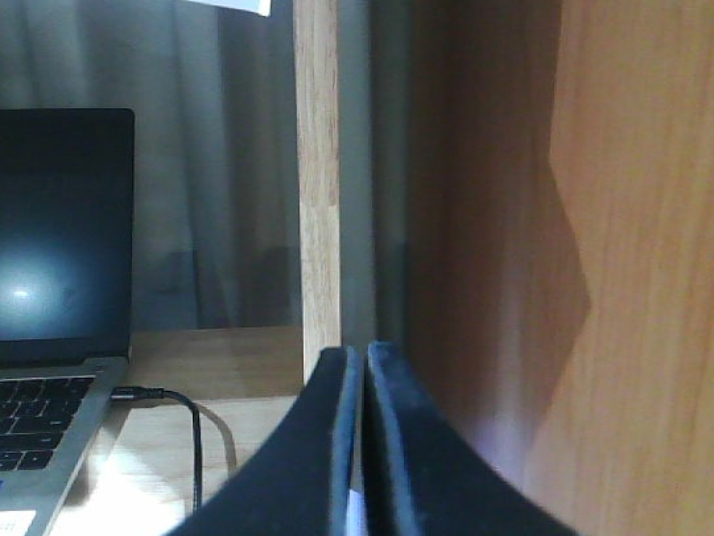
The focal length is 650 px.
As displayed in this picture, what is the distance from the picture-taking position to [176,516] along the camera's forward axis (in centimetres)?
39.7

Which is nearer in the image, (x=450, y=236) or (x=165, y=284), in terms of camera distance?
(x=450, y=236)

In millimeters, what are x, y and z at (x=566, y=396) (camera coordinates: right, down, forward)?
(116, 71, 368)

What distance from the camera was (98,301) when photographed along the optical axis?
548mm

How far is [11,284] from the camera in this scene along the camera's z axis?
21.24 inches

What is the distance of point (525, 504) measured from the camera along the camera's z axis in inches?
2.81

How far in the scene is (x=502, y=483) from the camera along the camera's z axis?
7.6cm

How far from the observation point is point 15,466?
1.365 feet

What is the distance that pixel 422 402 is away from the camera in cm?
9.5

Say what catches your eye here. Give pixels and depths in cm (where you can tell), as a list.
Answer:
- open laptop [27, 238]: 54.3 cm
- black cable [197, 442]
- broad wooden side panel [622, 263]: 30.3 cm

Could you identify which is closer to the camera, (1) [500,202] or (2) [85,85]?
(1) [500,202]

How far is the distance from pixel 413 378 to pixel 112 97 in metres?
0.587

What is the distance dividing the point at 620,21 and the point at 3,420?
455mm

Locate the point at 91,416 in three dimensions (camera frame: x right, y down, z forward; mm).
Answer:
(-186, 104, 468)

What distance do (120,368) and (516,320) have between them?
312 mm

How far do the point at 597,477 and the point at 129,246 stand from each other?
1.313ft

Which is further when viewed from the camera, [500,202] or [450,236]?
[450,236]

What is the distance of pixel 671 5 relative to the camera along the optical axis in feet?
0.832
